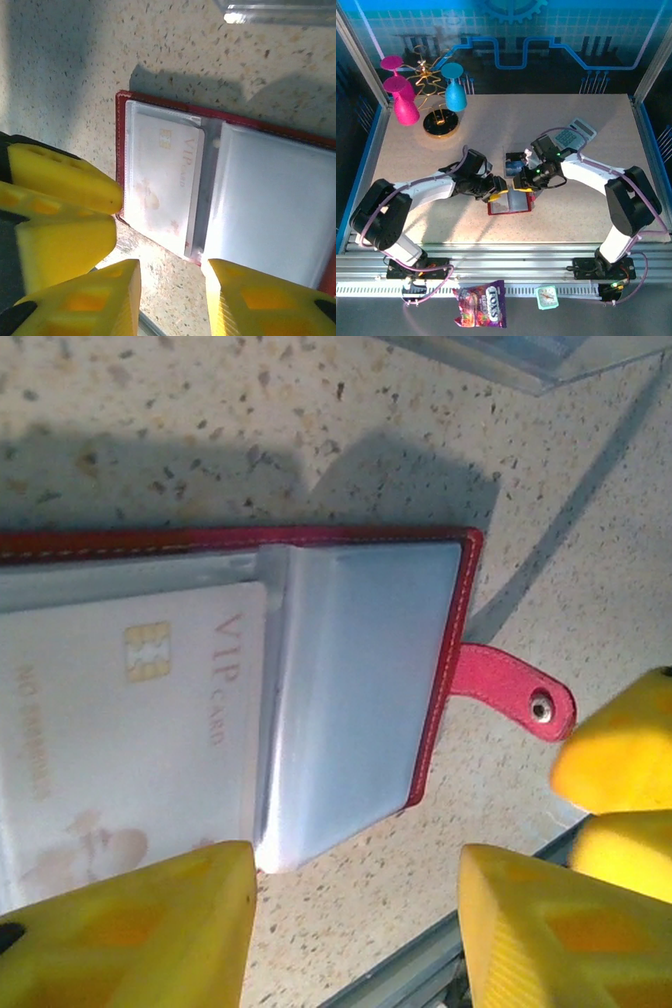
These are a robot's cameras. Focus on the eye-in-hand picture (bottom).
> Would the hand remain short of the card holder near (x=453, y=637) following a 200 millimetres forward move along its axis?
no
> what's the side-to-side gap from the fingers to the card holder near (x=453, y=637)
Close to 32 millimetres right.
